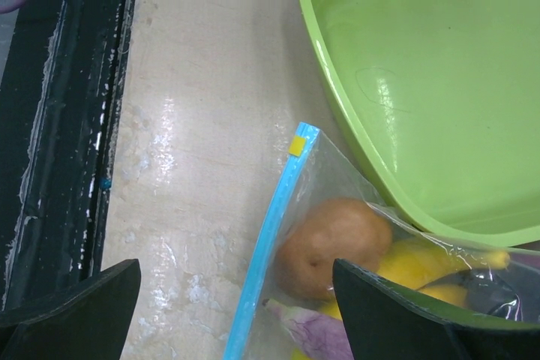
Work out how far left or right the purple eggplant is from the claw.
5cm to the right
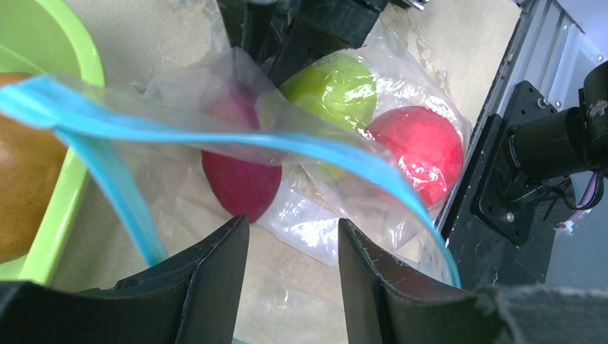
Work out how far left or right the green tray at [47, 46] is from the claw.
12cm to the left
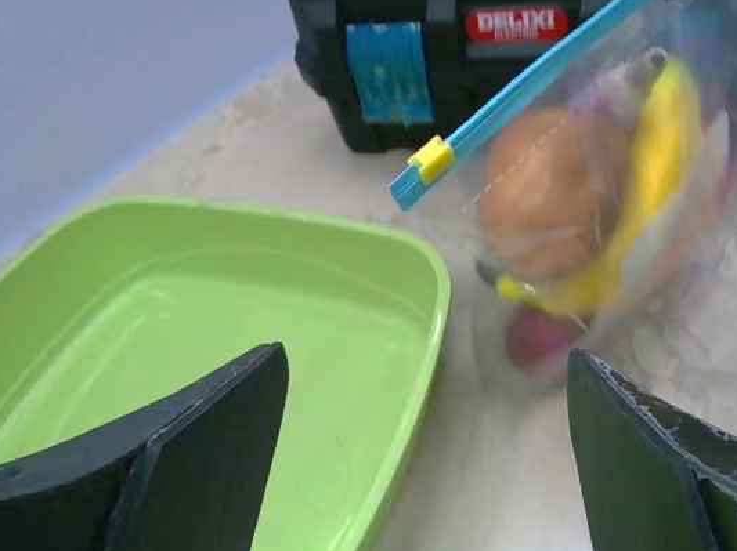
Work out how far left or right the bag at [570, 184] is from the claw.
6cm to the right
